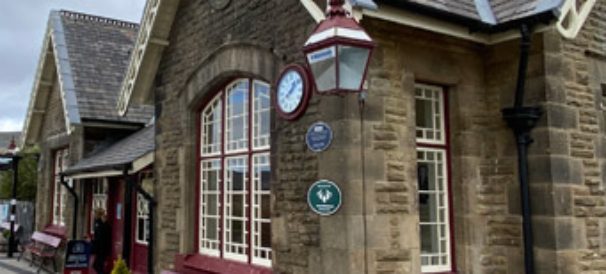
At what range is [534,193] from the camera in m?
7.31

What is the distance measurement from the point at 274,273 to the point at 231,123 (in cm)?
247

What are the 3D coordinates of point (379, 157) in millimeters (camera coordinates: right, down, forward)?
(768, 208, 6672)

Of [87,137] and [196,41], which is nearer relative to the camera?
[196,41]

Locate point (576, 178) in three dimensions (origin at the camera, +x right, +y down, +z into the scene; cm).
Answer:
(301, 45, 740)

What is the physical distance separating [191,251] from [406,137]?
415 cm

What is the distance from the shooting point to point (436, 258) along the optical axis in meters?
7.50

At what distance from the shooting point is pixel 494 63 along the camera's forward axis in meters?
7.88

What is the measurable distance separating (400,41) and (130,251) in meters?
8.64

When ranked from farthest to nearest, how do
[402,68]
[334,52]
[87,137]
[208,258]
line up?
[87,137], [208,258], [402,68], [334,52]

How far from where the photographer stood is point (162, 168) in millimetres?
10485

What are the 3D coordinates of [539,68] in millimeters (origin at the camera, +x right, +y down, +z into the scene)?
(2644, -795, 7429)

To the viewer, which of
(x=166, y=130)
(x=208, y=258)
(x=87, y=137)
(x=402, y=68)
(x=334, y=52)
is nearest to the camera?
(x=334, y=52)

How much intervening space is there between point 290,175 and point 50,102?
47.4 feet

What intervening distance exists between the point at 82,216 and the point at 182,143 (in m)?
7.02

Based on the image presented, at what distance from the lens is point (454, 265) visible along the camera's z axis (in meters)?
7.54

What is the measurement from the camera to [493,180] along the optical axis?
7.66 meters

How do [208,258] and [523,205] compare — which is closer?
[523,205]

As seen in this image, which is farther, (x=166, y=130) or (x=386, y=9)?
(x=166, y=130)

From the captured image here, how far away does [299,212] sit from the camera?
282 inches

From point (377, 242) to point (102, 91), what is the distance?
39.5 ft

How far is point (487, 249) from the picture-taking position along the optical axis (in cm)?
760

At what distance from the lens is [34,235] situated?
1749 centimetres
